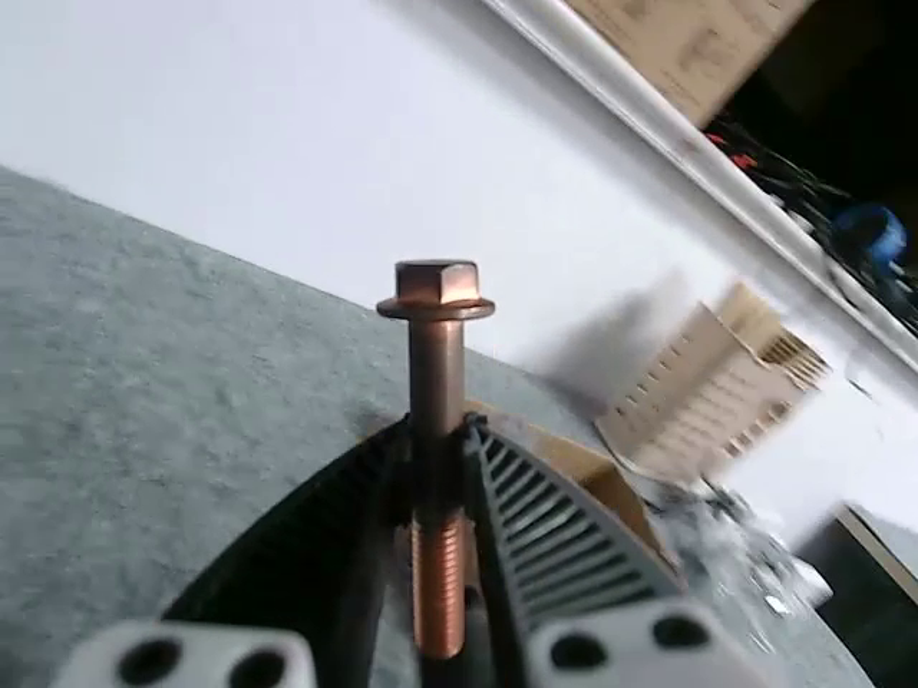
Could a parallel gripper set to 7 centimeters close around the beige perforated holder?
Nope
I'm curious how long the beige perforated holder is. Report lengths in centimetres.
19.1 centimeters
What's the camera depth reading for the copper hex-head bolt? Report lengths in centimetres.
10.8 centimeters
